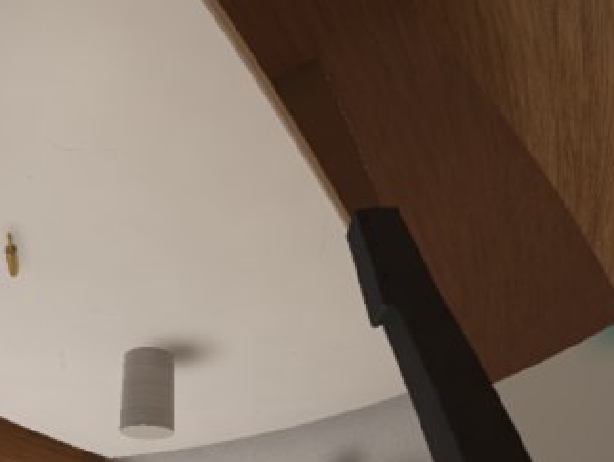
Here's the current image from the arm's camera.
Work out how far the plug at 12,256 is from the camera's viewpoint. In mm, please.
317 mm
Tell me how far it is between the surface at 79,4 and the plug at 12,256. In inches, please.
8.3 in
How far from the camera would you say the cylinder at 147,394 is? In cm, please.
43.9 cm
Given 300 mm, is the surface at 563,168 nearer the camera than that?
no
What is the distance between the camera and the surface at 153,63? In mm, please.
234 mm
